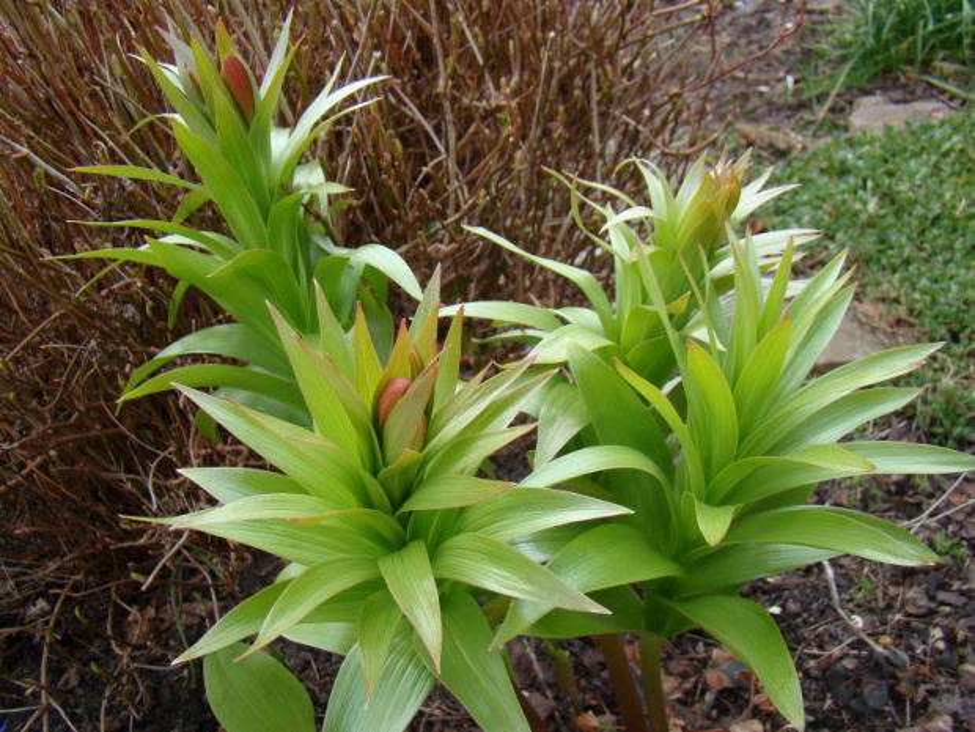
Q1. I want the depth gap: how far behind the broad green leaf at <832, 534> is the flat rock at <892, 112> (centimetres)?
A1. 137.7 cm farther.

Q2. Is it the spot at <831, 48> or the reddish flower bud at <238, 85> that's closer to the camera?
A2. The reddish flower bud at <238, 85> is closer to the camera.

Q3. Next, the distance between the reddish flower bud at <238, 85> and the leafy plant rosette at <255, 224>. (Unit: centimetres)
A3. My estimate is 11.0 cm.

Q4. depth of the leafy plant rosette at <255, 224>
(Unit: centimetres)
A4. That's 95.6 cm.

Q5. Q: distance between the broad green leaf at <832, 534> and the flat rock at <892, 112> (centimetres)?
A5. Looks like 158.0 cm.

